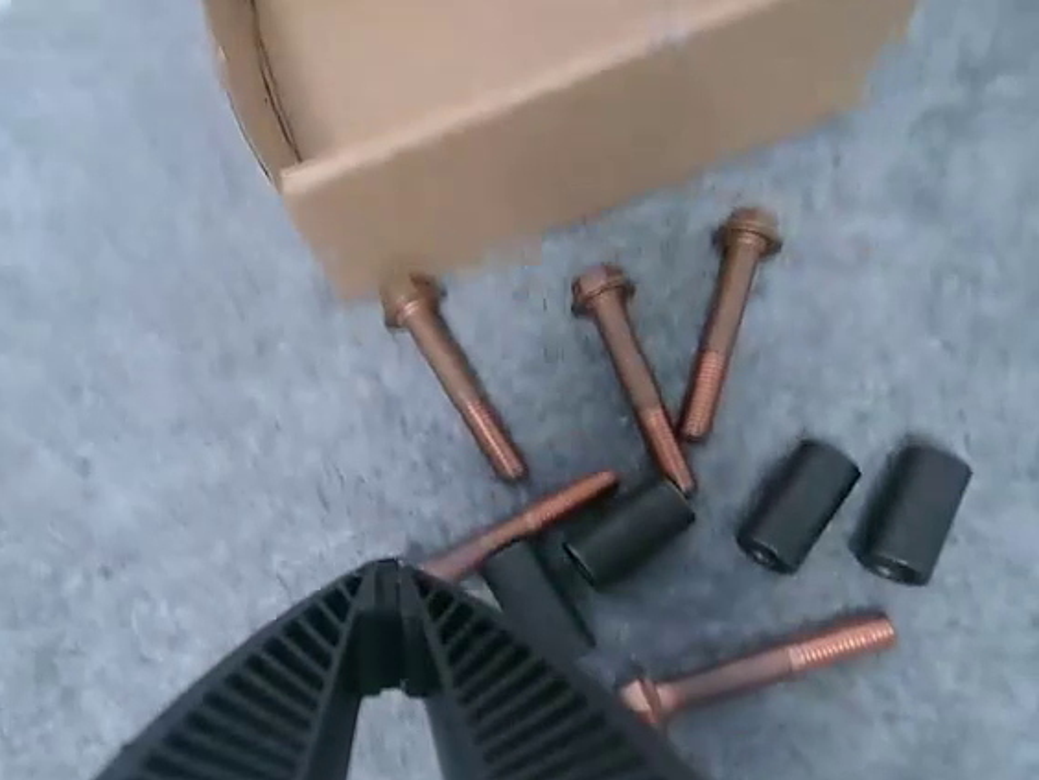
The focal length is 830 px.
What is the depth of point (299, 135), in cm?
31.0
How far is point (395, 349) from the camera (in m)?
0.276
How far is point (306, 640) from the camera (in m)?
0.113
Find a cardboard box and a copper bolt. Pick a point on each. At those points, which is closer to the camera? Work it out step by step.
Cardboard box: pixel (426, 133), depth: about 22.0 cm
Copper bolt: pixel (750, 235), depth: about 25.4 cm
Compare the depths: 22.0 < 25.4
Closer: cardboard box
